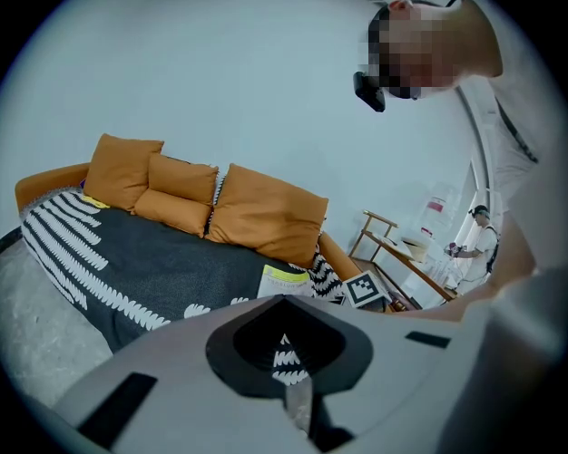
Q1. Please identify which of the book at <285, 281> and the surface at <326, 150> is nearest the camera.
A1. the book at <285, 281>

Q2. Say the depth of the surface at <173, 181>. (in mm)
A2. 505 mm

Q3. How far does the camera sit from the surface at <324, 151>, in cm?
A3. 73.4 cm

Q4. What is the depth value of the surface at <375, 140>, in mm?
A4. 730 mm

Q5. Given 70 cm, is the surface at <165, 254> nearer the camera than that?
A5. yep

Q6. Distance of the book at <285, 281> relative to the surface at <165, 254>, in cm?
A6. 44.6 cm

